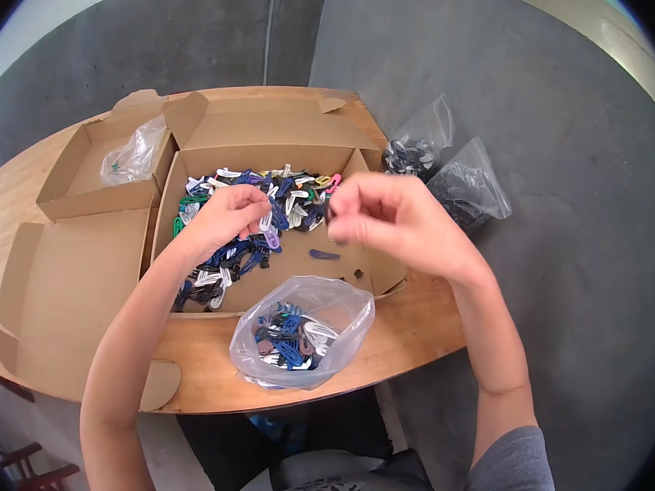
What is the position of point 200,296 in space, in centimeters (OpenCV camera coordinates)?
(-17.8, 7.2, 31.8)

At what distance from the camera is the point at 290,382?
186mm

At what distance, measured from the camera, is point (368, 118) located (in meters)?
0.661

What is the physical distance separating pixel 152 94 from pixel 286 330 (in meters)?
0.617

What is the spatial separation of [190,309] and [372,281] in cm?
27.9

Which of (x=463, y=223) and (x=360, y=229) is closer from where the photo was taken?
(x=360, y=229)

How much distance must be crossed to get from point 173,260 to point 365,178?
195mm

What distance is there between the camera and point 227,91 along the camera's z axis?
62.1 cm

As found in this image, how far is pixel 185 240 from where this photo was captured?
22.5cm

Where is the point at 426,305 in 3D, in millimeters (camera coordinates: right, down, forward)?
(164, 99, 387)

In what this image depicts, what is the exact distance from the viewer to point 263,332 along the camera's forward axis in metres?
0.252

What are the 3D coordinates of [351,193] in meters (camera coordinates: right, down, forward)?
(0.018, -0.040, 0.192)

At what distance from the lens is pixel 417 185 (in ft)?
0.550

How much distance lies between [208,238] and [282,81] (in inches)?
48.39

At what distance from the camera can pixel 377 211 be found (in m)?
0.210

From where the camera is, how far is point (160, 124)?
1.189 ft

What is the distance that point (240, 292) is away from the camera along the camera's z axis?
0.337m

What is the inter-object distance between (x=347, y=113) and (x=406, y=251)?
60.3 centimetres

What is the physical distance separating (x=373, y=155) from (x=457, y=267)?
45.9cm
